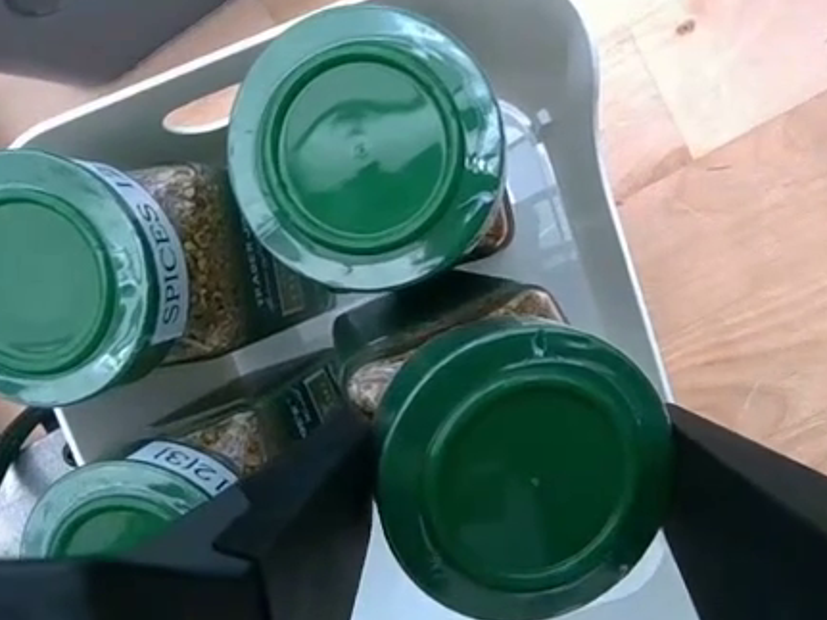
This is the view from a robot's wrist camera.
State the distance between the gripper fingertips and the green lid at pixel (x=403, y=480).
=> approx. 2.8 cm
